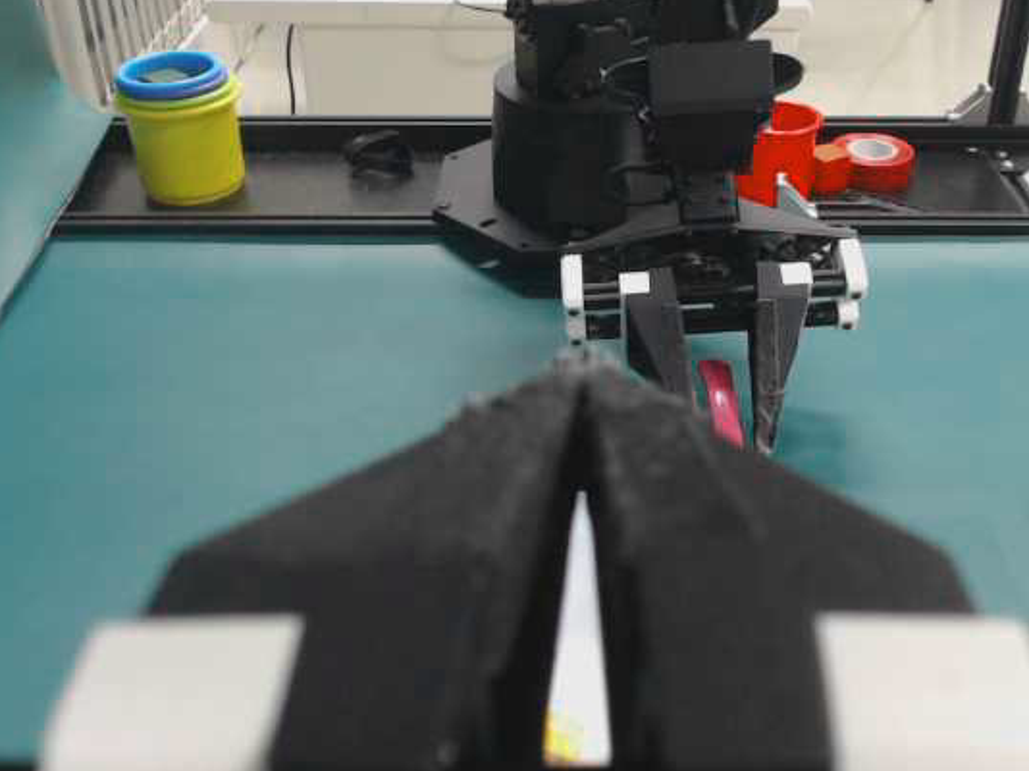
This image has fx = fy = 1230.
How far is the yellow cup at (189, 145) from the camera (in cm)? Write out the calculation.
Physical size ≈ 6.7 cm
Opposite edges: (136, 154), (239, 138)
Size in the image = √((239 − 136)² + (154 − 138)²) = 104 px
Depth = focal length × physical size ÷ size in the image = 1230 × 6.7 ÷ 104 = 79.2 cm
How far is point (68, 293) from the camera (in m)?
0.724
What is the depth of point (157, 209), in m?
0.812
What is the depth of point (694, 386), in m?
0.585
